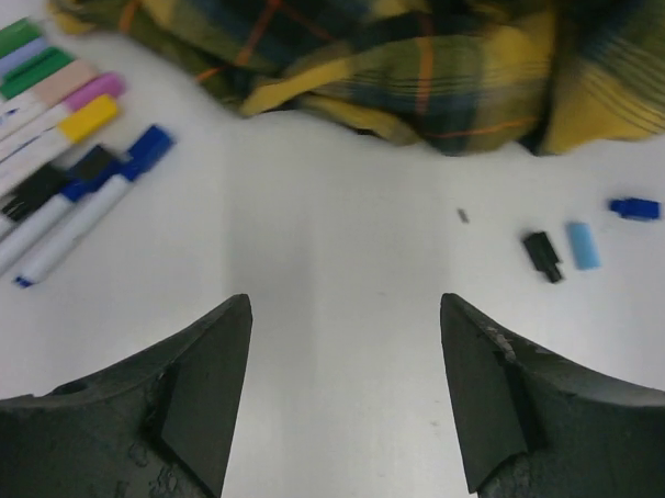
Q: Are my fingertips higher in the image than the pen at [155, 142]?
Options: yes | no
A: no
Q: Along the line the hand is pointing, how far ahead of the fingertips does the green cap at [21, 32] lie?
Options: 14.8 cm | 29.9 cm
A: 14.8 cm
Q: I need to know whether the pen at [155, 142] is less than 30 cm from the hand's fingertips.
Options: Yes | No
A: Yes
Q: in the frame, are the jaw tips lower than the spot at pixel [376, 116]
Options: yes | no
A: yes
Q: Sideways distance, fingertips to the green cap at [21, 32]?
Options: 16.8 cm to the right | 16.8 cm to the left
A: 16.8 cm to the left
